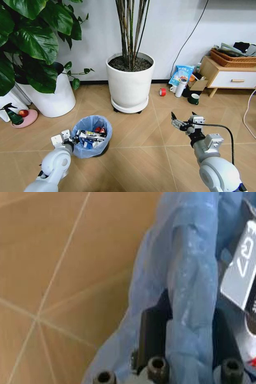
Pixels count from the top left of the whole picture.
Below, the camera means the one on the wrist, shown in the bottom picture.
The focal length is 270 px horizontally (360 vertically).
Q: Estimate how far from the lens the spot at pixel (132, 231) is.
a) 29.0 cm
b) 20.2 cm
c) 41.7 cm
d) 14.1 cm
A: c) 41.7 cm
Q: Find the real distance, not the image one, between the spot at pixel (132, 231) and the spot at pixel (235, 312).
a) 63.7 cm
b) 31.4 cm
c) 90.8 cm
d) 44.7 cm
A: b) 31.4 cm
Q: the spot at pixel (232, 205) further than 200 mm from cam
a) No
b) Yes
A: a) No
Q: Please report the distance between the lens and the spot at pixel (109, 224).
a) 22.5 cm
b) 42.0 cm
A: b) 42.0 cm
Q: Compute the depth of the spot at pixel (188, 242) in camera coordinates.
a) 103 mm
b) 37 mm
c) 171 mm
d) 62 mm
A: a) 103 mm
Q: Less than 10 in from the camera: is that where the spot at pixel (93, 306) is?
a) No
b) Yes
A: a) No
